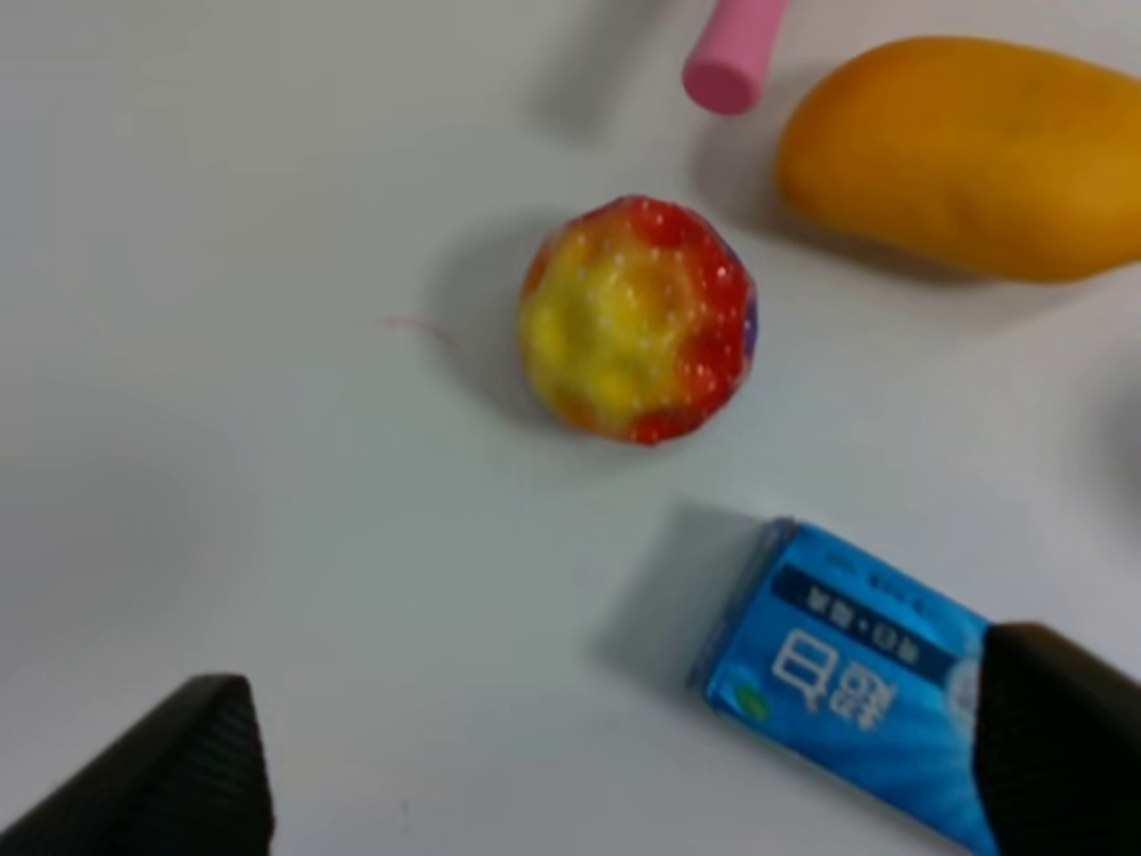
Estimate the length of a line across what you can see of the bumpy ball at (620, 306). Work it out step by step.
True size ~ 5.9 cm
Opposite edges: (556, 234), (713, 411)
Size in pixels = sqrt((713 - 556)**2 + (411 - 234)**2) = 237 px
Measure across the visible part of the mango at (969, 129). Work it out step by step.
True size ~ 5.7 cm
Opposite edges: (949, 270), (982, 39)
Size in pixels = sqrt((982 - 949)**2 + (270 - 39)**2) = 233 px
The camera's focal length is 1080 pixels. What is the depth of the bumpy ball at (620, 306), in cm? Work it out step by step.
Distance from the camera = focal length * true size / size in pixels = 1080 * 5.9 / 237 = 26.9 cm
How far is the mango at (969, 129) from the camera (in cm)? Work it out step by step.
Distance from the camera = focal length * true size / size in pixels = 1080 * 5.7 / 233 = 26.4 cm
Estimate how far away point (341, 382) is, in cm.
30.7
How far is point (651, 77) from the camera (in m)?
0.318
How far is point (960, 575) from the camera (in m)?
0.288
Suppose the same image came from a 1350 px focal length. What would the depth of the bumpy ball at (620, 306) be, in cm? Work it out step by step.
Distance from the camera = focal length * true size / size in pixels = 1350 * 5.9 / 237 = 33.6 cm
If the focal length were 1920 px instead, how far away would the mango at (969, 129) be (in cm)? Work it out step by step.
Distance from the camera = focal length * true size / size in pixels = 1920 * 5.7 / 233 = 47.0 cm
